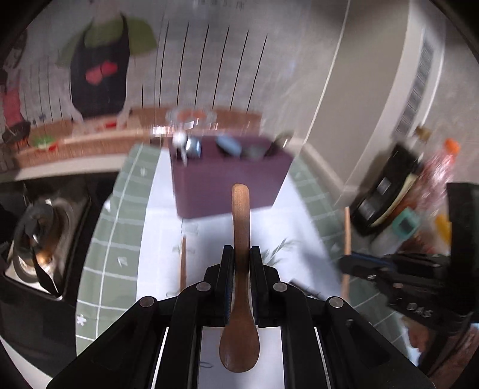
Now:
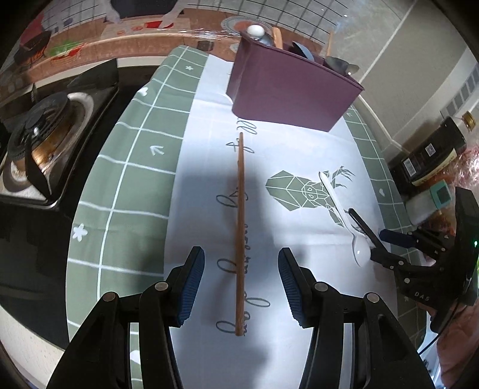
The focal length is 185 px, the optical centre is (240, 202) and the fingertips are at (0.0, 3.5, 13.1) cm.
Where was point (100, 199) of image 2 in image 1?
[91, 299]
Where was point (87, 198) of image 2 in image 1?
[82, 298]
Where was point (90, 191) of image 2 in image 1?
[83, 293]
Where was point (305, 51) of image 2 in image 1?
[228, 145]
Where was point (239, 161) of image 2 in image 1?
[182, 265]
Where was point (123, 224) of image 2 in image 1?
[107, 316]
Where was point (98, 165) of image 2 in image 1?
[84, 275]
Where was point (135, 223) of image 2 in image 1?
[114, 315]
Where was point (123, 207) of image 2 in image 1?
[106, 304]
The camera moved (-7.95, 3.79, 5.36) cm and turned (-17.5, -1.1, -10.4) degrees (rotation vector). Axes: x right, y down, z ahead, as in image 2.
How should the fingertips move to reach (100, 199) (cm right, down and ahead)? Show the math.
In image 1: (91, 299)
Lens distortion: too large to triangulate
Estimated depth ≈ 11.9 cm
Right of the camera ≈ -11.4 cm
Down from the camera ≈ -0.2 cm
From the fingertips = (right, down, depth) - fingertips = (-11.4, -0.2, 11.9) - (0.0, 3.5, 13.1) = (-11.4, -3.7, -1.2) cm
Between the fingers? no
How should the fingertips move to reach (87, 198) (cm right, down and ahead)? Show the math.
In image 1: (82, 298)
Lens distortion: too large to triangulate
Estimated depth ≈ 11.2 cm
Right of the camera ≈ -12.5 cm
Down from the camera ≈ -0.3 cm
From the fingertips = (right, down, depth) - fingertips = (-12.5, -0.3, 11.2) - (0.0, 3.5, 13.1) = (-12.5, -3.8, -1.9) cm
Between the fingers? no
